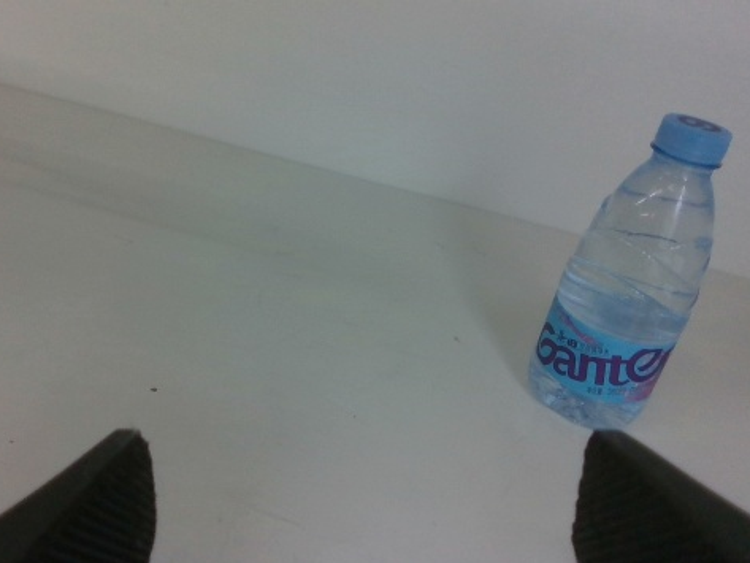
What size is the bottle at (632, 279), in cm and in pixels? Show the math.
Physical size ≈ 16.4 cm
Opposite edges: (565, 415), (711, 124)
Size in the image = √((711 - 565)² + (415 - 124)²) = 326 px
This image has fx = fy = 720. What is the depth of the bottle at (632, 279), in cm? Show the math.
Depth = focal length · physical size / size in the image = 720 · 16.4 / 326 = 36.2 cm
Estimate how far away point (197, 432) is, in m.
0.348
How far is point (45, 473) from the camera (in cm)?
31.3
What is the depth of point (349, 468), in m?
0.343
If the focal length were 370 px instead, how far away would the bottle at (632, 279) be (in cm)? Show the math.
Depth = focal length · physical size / size in the image = 370 · 16.4 / 326 = 18.6 cm
